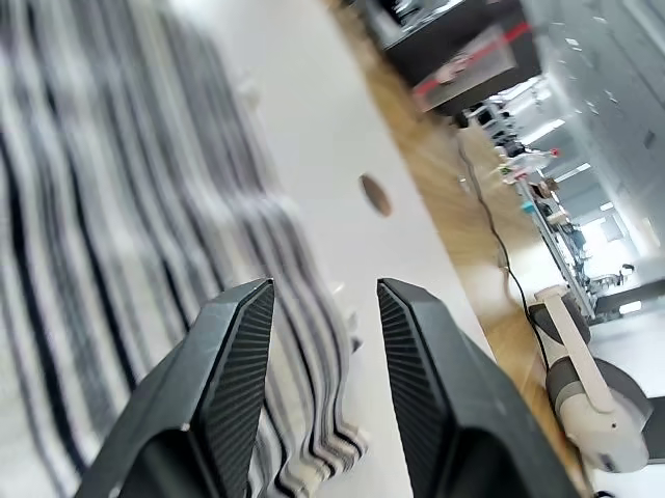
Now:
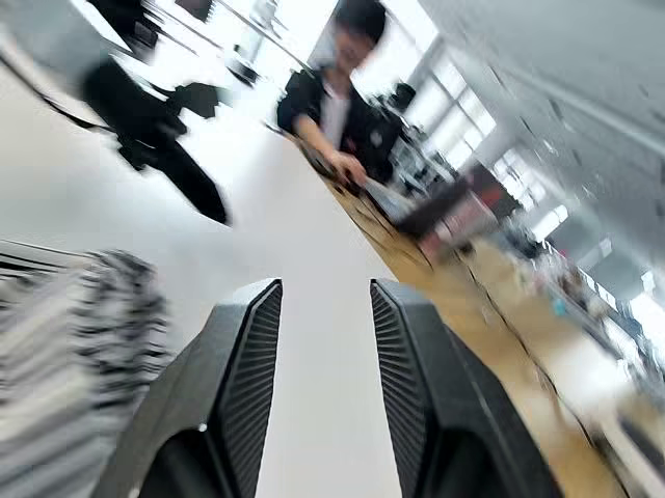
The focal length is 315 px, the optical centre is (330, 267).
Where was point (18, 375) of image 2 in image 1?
out of view
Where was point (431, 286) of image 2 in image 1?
[416, 134]
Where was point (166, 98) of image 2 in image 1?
out of view
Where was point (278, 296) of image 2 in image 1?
on the gripper
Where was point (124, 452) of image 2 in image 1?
on the gripper
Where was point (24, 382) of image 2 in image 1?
out of view
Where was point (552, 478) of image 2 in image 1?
on the gripper
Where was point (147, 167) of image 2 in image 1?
out of view
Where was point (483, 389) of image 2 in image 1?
on the gripper
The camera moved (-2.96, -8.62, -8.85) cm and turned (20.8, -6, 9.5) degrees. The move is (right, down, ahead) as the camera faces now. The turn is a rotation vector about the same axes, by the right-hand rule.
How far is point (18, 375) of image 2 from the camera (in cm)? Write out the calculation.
In image 1: out of view, so can't triangulate
Depth ≈ 14.9 cm
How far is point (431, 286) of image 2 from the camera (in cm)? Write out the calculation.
In image 1: (416, 134)
Lens distortion: small
With the camera's turn undone = (416, 134) rotated by (-20.8, 6, -9.5) degrees = (431, 239)
Parallax in y = 239 − 286 = -47 px
Pixels from centre = 239 − 267 = -28 px
Depth = (focal length × move down − pixels from centre × move ahead) ÷ parallax = (315 × (-8.62) − (-28) × (-8.85)) ÷ (-47) = (-2715.3 − 247.8) ÷ (-47) = -2963.1 ÷ (-47) = 63.0 cm
